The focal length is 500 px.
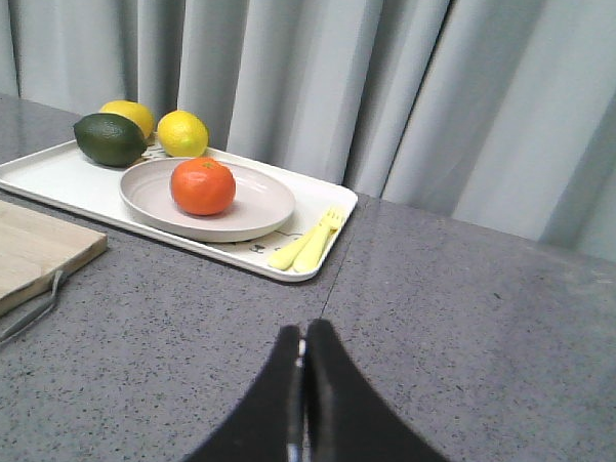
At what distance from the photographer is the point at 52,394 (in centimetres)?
32.0

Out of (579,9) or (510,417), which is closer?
(510,417)

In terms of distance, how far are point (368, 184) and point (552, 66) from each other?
0.27 m

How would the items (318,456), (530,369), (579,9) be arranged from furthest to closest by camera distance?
(579,9) → (530,369) → (318,456)

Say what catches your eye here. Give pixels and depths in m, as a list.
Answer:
- tray (50, 178): 0.603 m
- plate (259, 209): 0.628 m

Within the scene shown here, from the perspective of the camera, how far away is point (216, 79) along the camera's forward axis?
2.360 ft

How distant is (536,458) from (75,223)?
18.03 inches

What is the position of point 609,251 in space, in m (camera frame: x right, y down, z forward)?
(0.399, 0.027, 0.670)

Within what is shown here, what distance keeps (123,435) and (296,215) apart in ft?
1.22

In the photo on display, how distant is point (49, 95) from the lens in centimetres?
79.8

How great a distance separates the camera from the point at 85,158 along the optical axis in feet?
2.21

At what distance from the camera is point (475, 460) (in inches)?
13.02

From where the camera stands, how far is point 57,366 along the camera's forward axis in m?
0.34

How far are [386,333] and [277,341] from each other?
348 millimetres

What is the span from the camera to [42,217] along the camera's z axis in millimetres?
491

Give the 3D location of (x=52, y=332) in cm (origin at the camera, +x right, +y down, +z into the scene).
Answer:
(-18.6, 7.4, 37.0)

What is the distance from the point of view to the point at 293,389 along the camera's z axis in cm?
8.5

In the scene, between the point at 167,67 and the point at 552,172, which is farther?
the point at 167,67
